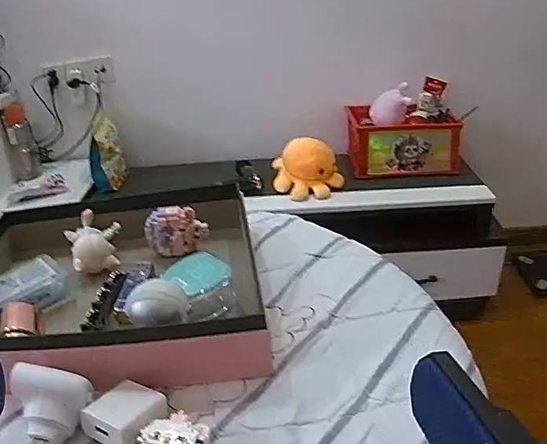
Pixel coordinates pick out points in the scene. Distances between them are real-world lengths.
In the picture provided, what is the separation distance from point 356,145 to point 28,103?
1.089 metres

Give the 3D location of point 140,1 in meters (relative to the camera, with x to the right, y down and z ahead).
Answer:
(-0.395, -0.683, 1.358)

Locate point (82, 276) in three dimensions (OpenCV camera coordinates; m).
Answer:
(-0.199, 0.058, 0.481)

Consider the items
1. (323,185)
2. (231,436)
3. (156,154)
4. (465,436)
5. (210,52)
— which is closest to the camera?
(465,436)

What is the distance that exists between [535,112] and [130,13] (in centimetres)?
141.5

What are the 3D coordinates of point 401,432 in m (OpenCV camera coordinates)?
(0.089, 0.140, 0.300)

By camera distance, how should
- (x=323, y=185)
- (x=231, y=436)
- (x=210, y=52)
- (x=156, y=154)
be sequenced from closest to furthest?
(x=231, y=436)
(x=323, y=185)
(x=210, y=52)
(x=156, y=154)

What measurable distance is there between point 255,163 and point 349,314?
1.149 meters

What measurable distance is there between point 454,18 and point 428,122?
384 mm

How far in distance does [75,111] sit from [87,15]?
326 millimetres

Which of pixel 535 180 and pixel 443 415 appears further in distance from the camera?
pixel 535 180

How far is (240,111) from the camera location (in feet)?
5.025

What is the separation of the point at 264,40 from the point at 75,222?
1.084 metres

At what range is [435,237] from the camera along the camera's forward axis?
1.331 metres

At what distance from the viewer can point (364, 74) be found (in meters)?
1.484

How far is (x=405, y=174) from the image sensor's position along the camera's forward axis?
1.411 m

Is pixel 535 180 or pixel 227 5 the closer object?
pixel 227 5

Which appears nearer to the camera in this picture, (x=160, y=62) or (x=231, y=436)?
(x=231, y=436)

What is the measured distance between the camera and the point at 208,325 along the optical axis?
13.07 inches

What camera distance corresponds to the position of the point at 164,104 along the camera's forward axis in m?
1.515

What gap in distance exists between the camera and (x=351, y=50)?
1.449m

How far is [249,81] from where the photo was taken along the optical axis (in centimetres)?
148.9

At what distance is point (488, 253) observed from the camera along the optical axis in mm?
1335
